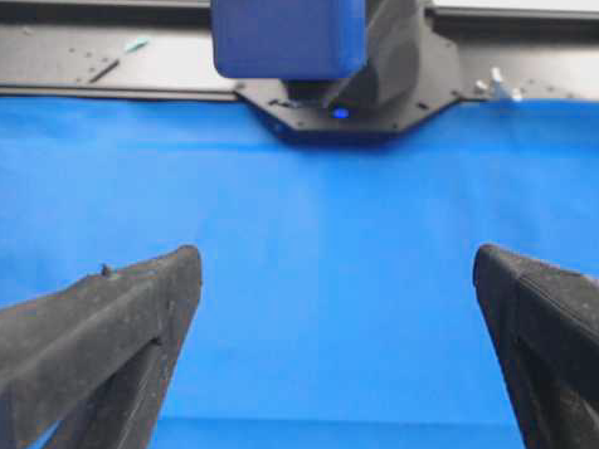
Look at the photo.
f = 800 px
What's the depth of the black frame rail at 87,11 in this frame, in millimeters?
837 mm.
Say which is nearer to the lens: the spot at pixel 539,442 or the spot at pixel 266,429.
The spot at pixel 539,442.
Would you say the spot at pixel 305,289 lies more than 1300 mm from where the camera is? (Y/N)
N.
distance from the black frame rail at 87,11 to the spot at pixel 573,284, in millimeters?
791 mm.
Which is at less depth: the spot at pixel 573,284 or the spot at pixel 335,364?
The spot at pixel 573,284.
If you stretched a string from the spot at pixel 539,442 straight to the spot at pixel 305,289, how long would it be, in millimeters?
427 mm.
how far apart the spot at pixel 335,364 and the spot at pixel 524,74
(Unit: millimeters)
389 mm.
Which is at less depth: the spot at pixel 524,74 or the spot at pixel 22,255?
The spot at pixel 22,255.
